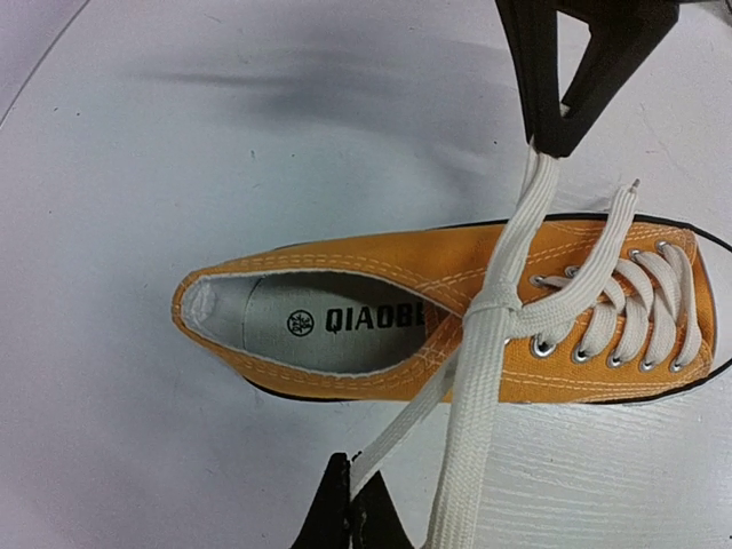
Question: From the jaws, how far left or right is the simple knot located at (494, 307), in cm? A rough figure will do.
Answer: 3 cm right

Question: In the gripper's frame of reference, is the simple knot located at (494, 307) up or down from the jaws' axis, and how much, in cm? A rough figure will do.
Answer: 4 cm up

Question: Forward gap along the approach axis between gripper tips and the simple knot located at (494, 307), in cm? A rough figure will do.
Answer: 2 cm

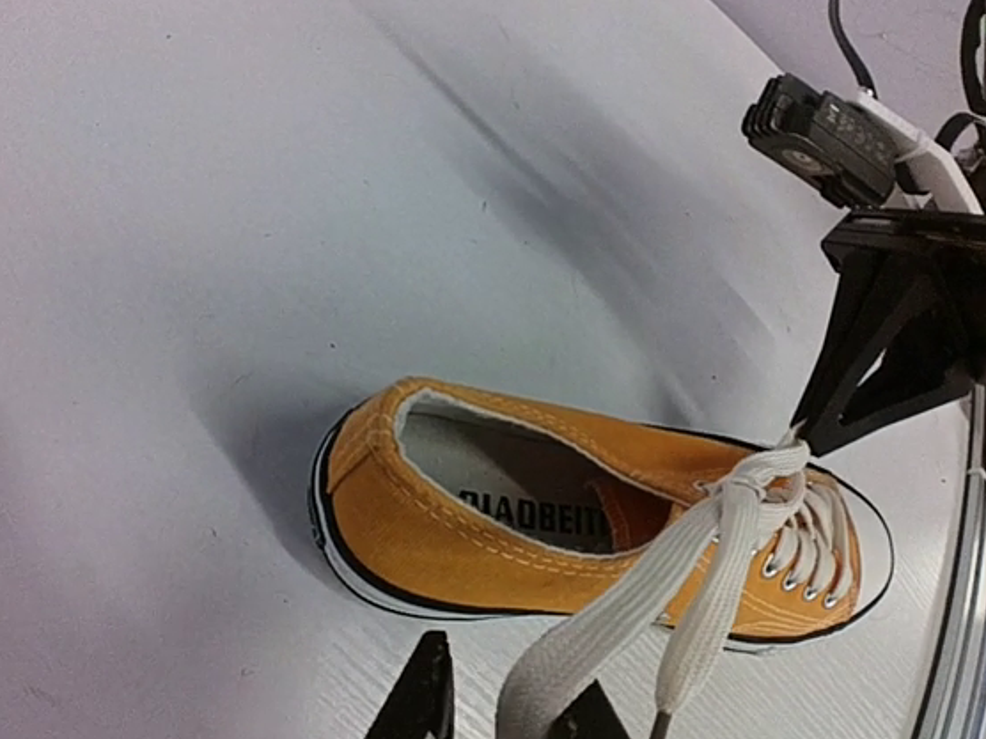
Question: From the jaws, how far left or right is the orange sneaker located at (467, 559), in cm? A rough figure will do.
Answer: 1 cm left

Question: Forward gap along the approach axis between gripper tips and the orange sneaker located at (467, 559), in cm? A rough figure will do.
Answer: 3 cm

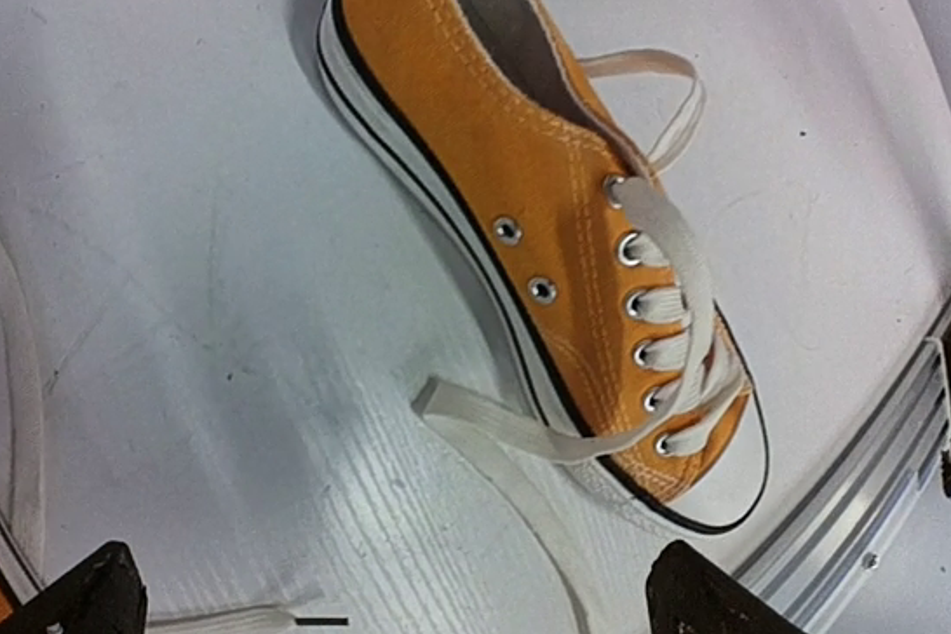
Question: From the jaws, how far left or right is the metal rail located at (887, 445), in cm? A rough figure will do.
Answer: 31 cm right

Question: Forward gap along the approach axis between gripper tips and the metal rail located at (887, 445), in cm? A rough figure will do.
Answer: 15 cm

